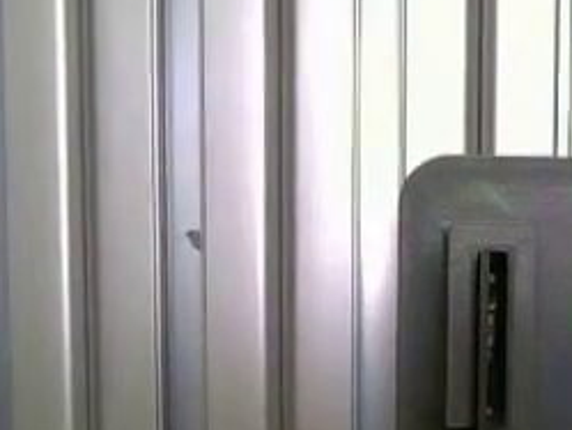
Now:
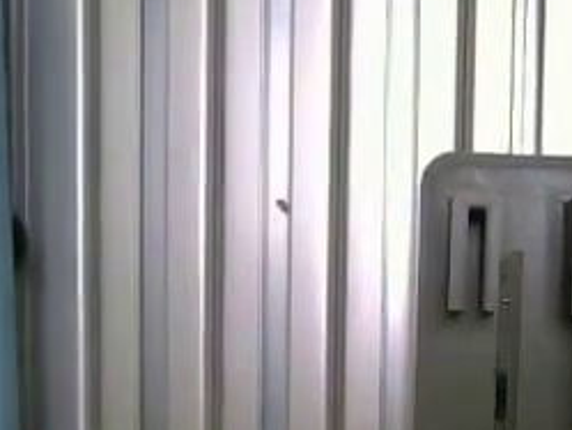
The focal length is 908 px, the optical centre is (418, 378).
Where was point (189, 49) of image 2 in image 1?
out of view
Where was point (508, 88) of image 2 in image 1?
[547, 44]
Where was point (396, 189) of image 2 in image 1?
[368, 207]
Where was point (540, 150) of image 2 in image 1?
out of view
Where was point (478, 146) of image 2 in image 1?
[499, 137]
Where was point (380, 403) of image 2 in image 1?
out of view
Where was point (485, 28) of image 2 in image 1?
out of view
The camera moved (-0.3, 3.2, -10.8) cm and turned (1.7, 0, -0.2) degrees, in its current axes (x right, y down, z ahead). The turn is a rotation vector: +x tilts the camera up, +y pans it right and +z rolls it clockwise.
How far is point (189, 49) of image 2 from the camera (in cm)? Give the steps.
Same point in image 1: out of view, so can't triangulate
Depth ≈ 29.2 cm
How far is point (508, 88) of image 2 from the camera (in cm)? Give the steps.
Same point in image 1: (547, 44)
Lens distortion: small
Corrected for the turn = (547, 44) rotated by (-1.7, 0, 0.2) degrees = (547, 75)
Disparity in x = 547 - 508 = 39 px
Pixels from centre = 547 - 418 = 129 px
Depth = (focal length * move right - pixels from centre * move ahead) / disparity = (908 * (-0.3) - 129 * (-10.8)) / 39 = (-272.4 - (-1393.2)) / 39 = 1120.8 / 39 = 28.7 cm
